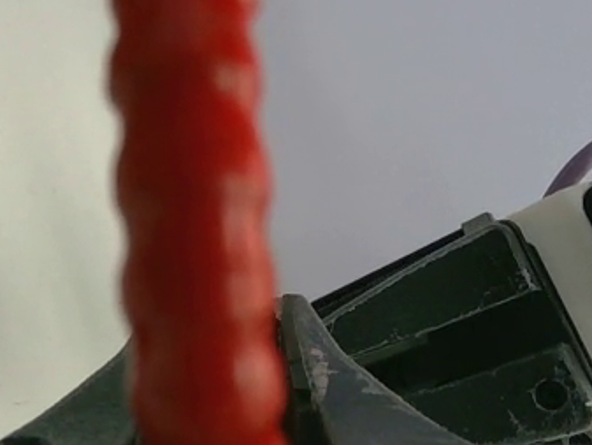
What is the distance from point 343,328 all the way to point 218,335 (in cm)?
13.0

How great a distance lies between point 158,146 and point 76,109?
52.9 centimetres

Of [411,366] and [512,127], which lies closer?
[411,366]

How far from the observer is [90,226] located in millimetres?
533

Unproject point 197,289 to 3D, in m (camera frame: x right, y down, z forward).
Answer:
(-0.010, 0.007, 0.068)

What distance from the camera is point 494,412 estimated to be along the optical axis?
186mm

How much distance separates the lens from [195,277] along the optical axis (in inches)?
2.68

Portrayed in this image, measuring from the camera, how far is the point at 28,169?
18.58 inches

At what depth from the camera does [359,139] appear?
2.566 ft

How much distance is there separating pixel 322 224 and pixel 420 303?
610mm

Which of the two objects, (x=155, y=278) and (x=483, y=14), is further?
(x=483, y=14)

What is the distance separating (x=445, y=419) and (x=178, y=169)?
0.143 metres

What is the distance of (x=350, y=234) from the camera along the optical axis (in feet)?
2.625

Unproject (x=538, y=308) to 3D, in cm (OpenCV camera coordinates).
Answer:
(6.6, 2.4, 19.3)

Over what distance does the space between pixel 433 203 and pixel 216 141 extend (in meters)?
0.725

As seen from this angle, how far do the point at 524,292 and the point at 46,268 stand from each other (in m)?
0.356

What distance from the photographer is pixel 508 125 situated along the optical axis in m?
0.748

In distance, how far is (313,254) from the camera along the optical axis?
0.813m

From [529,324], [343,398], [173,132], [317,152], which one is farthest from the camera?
[317,152]

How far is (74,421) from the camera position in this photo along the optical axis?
8.0 cm

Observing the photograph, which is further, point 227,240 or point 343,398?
point 343,398

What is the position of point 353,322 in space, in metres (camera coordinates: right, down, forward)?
(0.016, 0.028, 0.196)

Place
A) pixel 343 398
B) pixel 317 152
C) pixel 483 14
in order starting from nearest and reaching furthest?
pixel 343 398 → pixel 483 14 → pixel 317 152
